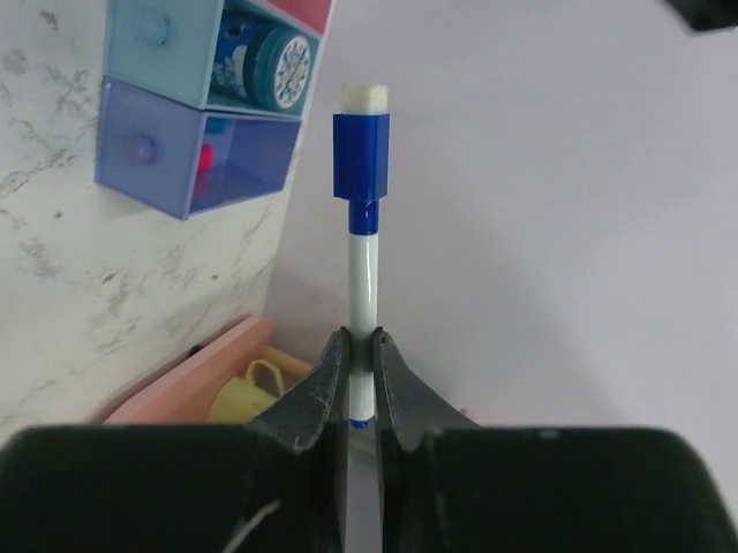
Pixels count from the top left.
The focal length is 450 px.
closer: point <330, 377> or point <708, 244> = point <330, 377>
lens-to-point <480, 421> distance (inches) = 27.6
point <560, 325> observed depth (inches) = 24.5
